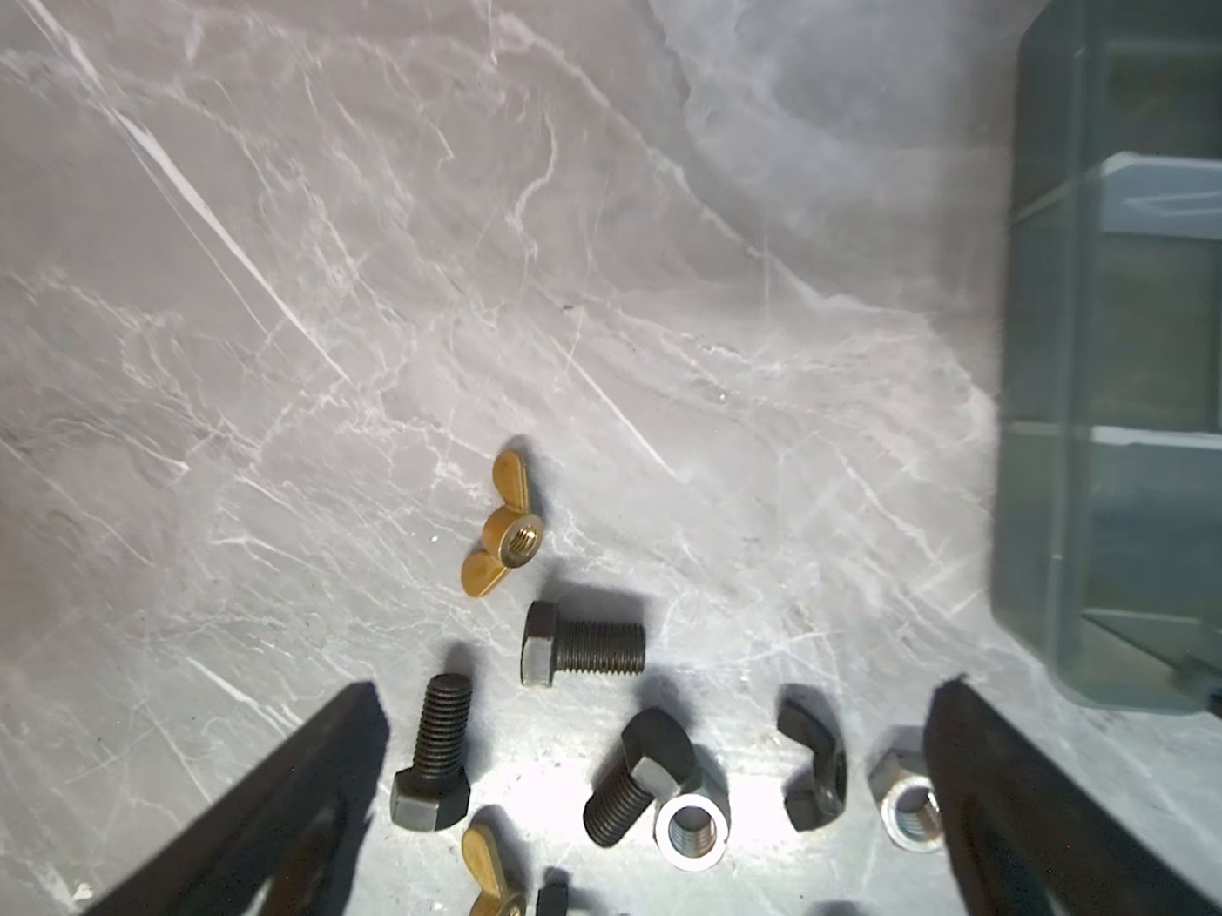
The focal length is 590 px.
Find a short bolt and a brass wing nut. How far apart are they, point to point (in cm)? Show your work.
Short bolt: pixel (560, 645), depth ≈ 19.1 cm
Brass wing nut: pixel (513, 533), depth ≈ 19.5 cm
Difference across the image ≈ 3.7 cm
Depth difference = 19.5 - 19.1 = 0.4 cm
Distance = √(difference across the image² + depth difference²) = √(3.7² + 0.4²) = 3.7 cm
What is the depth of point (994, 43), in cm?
20.5
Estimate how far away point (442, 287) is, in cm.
21.6
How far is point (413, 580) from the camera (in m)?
0.213
